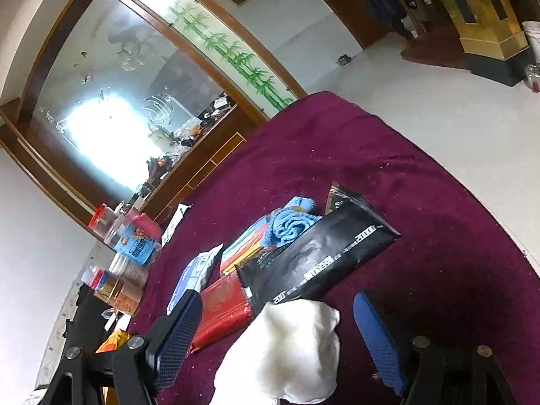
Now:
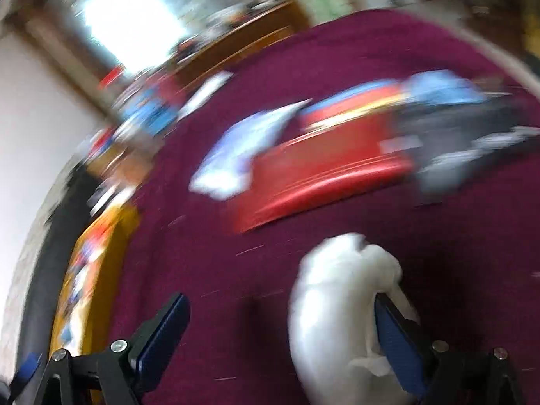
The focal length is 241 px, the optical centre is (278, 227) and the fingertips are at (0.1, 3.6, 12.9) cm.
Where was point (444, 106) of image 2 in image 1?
[276, 250]
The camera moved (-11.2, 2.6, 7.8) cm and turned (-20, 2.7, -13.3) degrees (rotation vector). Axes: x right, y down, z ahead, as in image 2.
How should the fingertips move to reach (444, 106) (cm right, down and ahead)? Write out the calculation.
Same point in image 1: (276, 250)
Lens distortion: too large to triangulate
Depth ≈ 11.0 cm
Right of the camera ≈ 10.4 cm
Down from the camera ≈ -7.6 cm
Offset = (right, down, depth) − fingertips = (10.4, -7.6, 11.0) − (0.1, 3.6, 12.9) = (10.3, -11.2, -1.9) cm
Between the fingers? no
